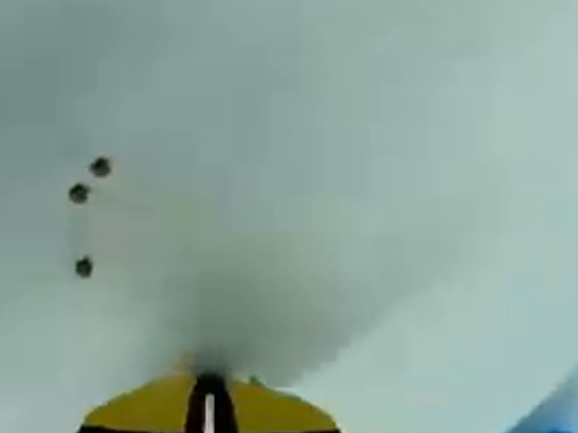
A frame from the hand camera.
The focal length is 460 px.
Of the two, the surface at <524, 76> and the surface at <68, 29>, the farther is the surface at <524, 76>.
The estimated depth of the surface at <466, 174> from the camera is 13 cm.
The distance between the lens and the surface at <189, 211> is 12 cm.
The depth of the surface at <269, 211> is 12 cm.
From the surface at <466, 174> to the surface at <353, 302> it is 5 cm.
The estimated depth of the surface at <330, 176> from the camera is 12 cm.
